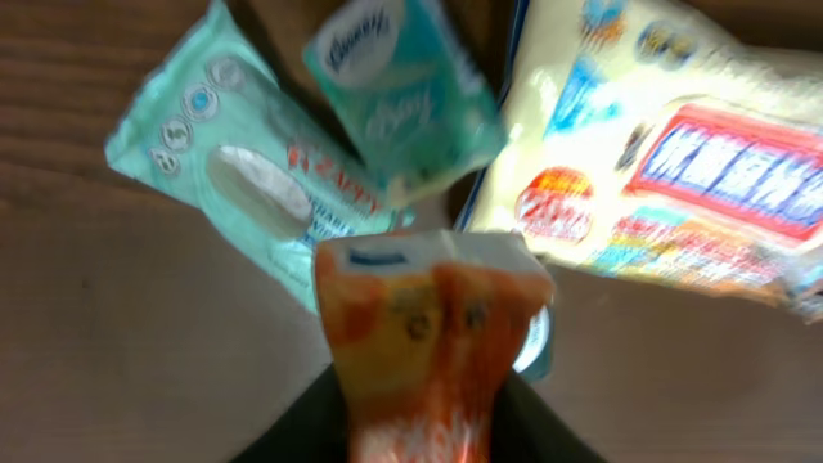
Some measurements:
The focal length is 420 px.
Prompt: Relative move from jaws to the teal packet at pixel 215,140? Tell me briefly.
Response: Estimate: 2.9 inches left, 1.4 inches up and 3.3 inches forward.

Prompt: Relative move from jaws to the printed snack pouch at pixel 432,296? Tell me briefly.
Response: Estimate: 0.2 inches right, 1.2 inches up and 0.5 inches back.

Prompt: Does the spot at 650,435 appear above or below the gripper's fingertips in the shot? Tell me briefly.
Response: In the shot, the spot at 650,435 is below the gripper's fingertips.

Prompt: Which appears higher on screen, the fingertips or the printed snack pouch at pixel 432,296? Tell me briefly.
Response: The printed snack pouch at pixel 432,296 is higher in the frame.

